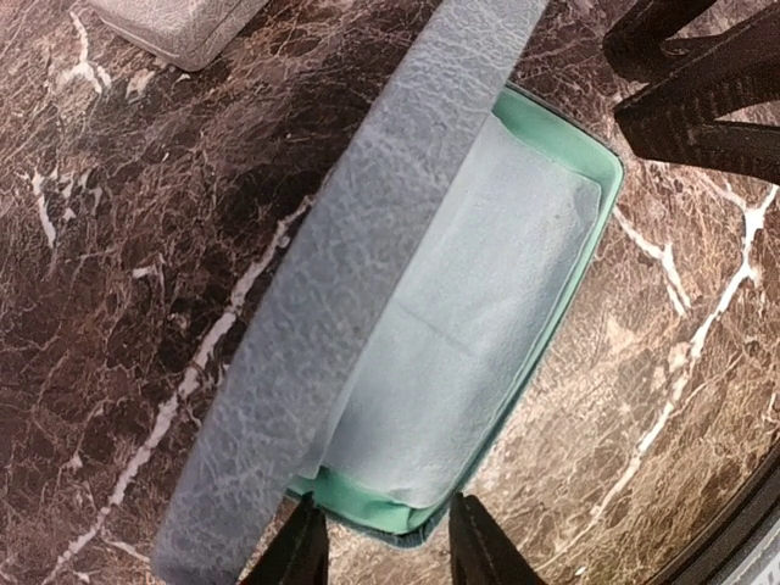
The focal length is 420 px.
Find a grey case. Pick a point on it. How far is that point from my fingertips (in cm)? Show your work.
Where the fingertips would meet: at (389, 515), depth ≈ 9.2 cm
Grey case: at (350, 252), depth ≈ 6.0 cm
Ahead = object depth - fingertip depth = 6.0 - 9.2 = -3.2 cm
Right of the fingertips ≈ -0.7 cm
Down from the fingertips ≈ -6.0 cm
Straight-line distance = √(ahead² + right² + down²) = √((-3.2)² + (-0.7)² + (-6.0)²) = 6.8 cm
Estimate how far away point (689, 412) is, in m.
0.14
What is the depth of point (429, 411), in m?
0.14
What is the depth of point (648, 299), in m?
0.14
